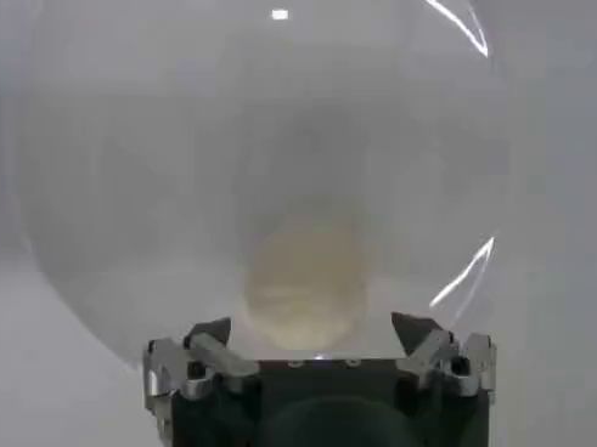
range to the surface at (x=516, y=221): 32.6 centimeters.
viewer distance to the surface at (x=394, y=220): 28.8 centimeters.
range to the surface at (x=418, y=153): 29.1 centimeters.
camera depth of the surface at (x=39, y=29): 23.3 centimeters.
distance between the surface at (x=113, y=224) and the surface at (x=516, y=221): 30.0 centimeters.
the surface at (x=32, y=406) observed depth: 23.4 centimeters.
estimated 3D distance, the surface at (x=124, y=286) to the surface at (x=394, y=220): 18.3 centimeters.
